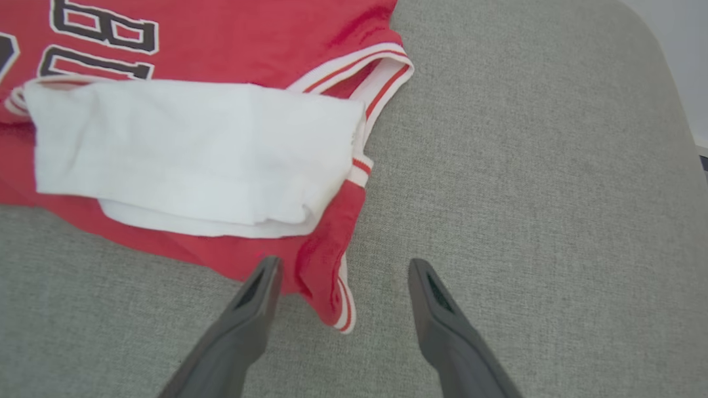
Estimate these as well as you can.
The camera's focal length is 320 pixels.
the folded sleeve at pixel (191,148) len = 4 inches.
the folded sleeve at pixel (191,148) range from camera = 5 inches.
